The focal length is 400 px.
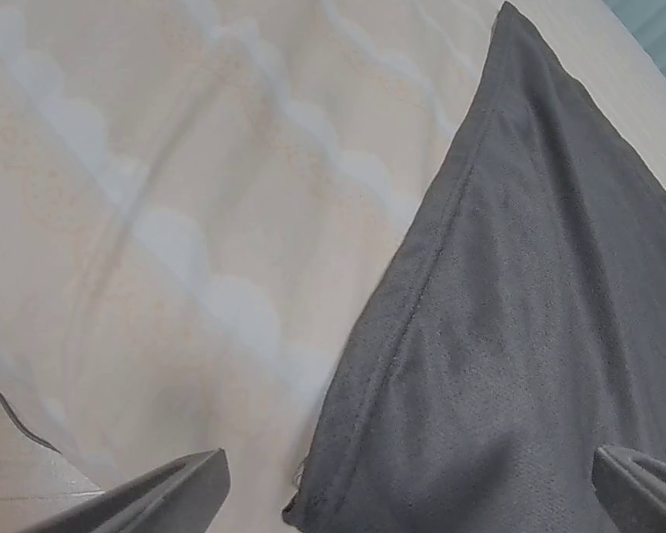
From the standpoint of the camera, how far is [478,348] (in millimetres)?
136

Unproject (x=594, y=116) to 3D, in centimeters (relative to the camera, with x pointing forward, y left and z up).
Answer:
(29.7, -23.1, 13.7)

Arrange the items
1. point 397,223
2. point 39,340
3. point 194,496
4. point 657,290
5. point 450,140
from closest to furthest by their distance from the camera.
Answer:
point 194,496 < point 39,340 < point 397,223 < point 450,140 < point 657,290

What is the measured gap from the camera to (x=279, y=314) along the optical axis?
12.2 cm

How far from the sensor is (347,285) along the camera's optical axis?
13.5 centimetres

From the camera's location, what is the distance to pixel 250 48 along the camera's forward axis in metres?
0.158

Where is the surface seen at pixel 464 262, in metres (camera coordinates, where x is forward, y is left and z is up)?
(0.151, -0.051, 0.001)

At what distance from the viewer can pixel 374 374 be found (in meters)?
0.119

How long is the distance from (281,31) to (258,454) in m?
0.172

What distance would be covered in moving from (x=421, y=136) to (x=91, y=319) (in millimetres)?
154

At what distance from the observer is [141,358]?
0.109 metres

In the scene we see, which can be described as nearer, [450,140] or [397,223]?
[397,223]

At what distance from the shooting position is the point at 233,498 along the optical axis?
0.362ft

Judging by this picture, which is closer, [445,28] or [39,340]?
[39,340]

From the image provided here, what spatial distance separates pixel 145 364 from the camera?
4.27 inches

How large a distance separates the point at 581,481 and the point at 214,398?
147mm

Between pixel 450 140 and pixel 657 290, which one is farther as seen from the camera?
pixel 657 290

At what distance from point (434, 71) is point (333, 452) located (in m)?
0.206

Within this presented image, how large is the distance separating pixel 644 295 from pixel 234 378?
26.4 cm

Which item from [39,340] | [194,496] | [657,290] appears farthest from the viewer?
[657,290]

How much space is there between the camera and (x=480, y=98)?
0.216 meters

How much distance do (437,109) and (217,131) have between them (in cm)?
11.9

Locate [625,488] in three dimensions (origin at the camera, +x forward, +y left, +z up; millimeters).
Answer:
(64, -61, -49)
